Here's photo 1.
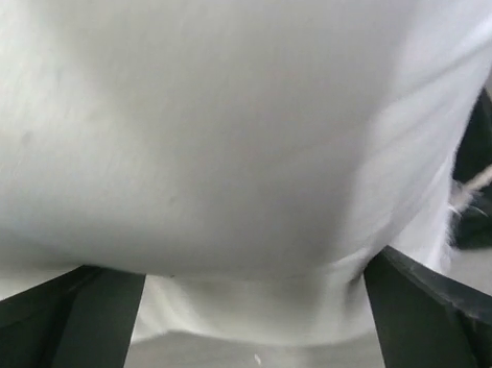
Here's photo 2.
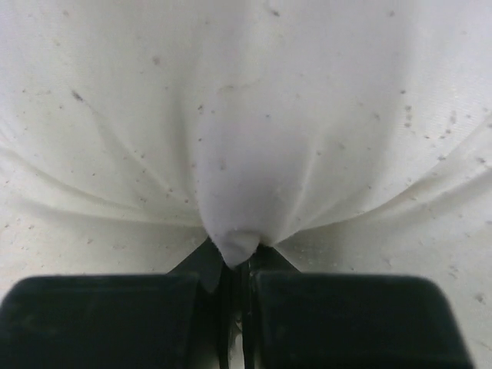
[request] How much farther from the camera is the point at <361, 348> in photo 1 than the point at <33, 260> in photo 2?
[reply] 11.7 centimetres
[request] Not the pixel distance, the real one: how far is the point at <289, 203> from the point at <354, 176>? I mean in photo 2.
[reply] 2.8 centimetres
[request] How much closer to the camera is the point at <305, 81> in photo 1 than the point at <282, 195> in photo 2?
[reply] 2.4 centimetres
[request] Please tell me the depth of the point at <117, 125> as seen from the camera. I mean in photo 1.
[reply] 8.9 centimetres
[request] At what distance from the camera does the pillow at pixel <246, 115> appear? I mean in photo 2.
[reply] 11.8 centimetres
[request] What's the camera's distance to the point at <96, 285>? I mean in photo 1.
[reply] 10.7 centimetres
